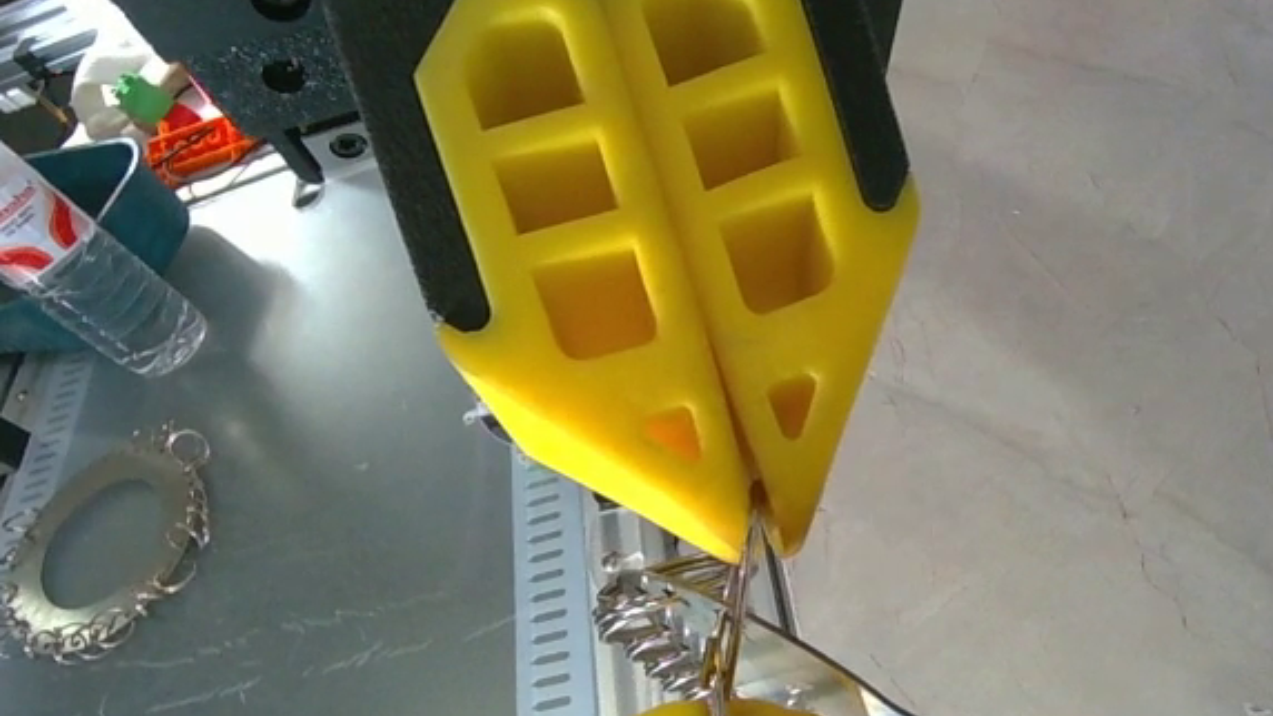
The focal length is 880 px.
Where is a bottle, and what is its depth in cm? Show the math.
Location: (61, 259)
Edge pixels: (45, 310), (110, 234)
Size in the image = √((110 − 45)² + (310 − 234)²) = 100 px
Real size ≈ 6.2 cm
Distance = focal length × real size / size in the image = 880 × 6.2 / 100 = 54.6 cm
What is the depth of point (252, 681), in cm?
45.8
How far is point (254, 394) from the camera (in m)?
0.577
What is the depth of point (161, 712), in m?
0.463
